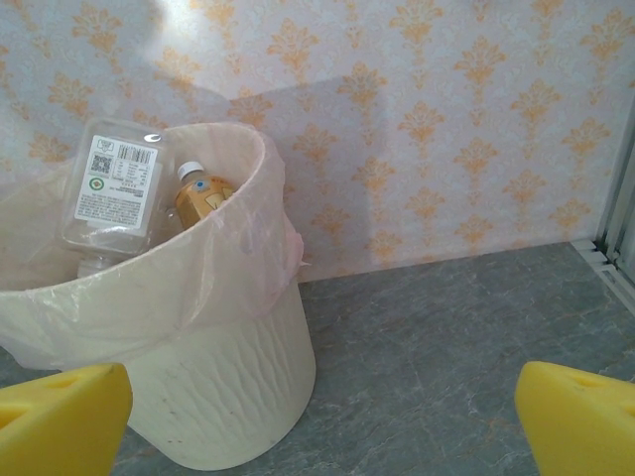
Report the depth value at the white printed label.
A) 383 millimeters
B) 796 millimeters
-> A) 383 millimeters
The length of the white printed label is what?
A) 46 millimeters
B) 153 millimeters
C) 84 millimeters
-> C) 84 millimeters
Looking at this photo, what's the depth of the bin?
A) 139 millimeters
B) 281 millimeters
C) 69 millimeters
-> B) 281 millimeters
